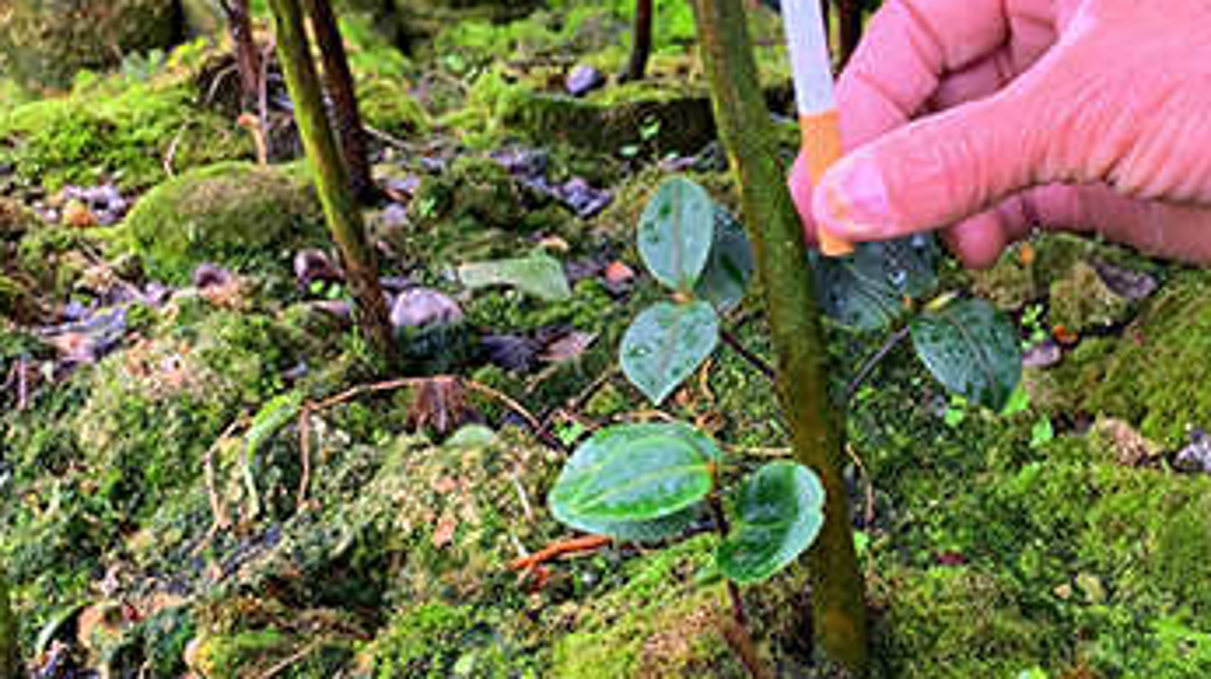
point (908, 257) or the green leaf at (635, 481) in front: the green leaf at (635, 481)
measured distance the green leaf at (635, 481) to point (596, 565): 209 mm
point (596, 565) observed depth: 596 mm
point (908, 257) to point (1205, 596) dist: 206 mm
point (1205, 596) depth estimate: 569 mm
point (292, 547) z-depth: 600 mm
